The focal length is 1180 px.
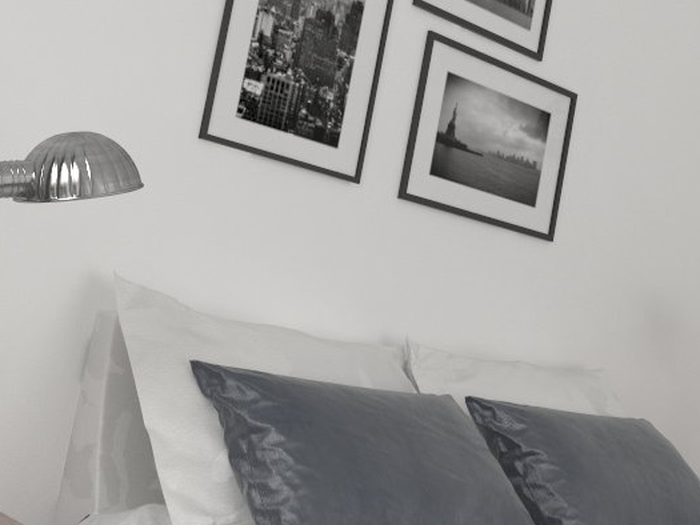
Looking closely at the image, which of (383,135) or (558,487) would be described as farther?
(383,135)

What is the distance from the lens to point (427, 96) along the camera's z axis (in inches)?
132

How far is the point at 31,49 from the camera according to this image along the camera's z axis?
2493 millimetres

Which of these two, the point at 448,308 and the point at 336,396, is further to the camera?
the point at 448,308

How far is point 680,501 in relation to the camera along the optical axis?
3196mm

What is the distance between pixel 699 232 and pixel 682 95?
0.53m

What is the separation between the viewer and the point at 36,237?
255cm

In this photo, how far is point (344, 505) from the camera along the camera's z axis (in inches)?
91.3

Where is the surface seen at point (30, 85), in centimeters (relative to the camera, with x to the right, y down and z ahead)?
(-69, -38, 250)

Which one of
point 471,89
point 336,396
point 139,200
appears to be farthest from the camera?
point 471,89

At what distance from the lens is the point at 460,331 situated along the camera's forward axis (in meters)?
3.56

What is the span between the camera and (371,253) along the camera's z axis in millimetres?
3267

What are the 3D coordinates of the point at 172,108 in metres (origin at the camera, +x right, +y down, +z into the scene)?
(-0.42, -0.36, 2.76)

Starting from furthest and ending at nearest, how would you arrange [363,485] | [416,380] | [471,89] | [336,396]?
[471,89]
[416,380]
[336,396]
[363,485]

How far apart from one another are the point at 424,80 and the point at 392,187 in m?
0.32

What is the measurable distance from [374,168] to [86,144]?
1.36 m

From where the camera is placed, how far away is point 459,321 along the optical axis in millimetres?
3549

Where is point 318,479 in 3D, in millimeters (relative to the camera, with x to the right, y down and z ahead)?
(-63, 416, 2319)

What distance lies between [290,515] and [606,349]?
2081mm

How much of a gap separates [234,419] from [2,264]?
0.60 m

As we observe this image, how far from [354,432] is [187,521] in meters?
0.40

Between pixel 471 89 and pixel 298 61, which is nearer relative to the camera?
pixel 298 61

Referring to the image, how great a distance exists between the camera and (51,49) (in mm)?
2525
